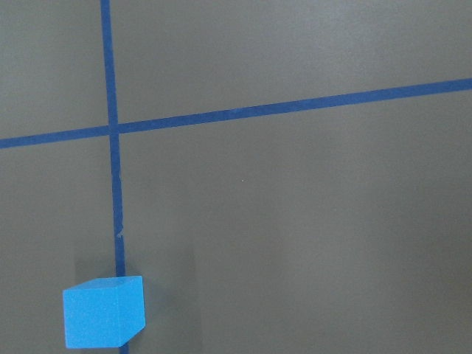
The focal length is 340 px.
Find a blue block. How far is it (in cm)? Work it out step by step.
Position in the image: (104, 307)
Opposite edges: (64, 315), (144, 310)
Size in the image = sqrt((144 - 64)^2 + (315 - 310)^2) = 80 px
Physical size ≈ 7.0 cm
Depth = focal length * physical size / size in the image = 340 * 7.0 / 80 = 29.8 cm
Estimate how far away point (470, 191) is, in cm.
30.2
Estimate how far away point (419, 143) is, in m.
0.31
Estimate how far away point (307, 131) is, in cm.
32.7
